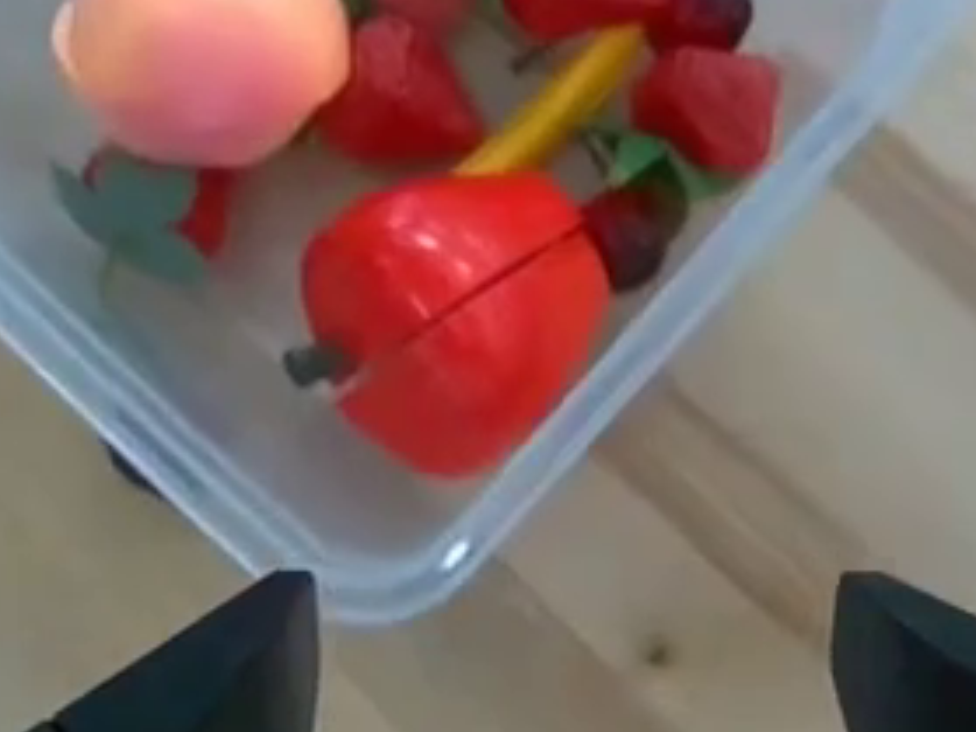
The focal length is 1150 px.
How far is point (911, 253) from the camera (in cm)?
25.4
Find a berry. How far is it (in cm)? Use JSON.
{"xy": [701, 15], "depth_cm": 24.1}
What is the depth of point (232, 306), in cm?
26.7
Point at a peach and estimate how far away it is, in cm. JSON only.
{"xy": [204, 22], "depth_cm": 21.1}
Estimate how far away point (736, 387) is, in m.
0.26
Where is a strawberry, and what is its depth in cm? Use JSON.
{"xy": [400, 117], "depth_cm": 24.2}
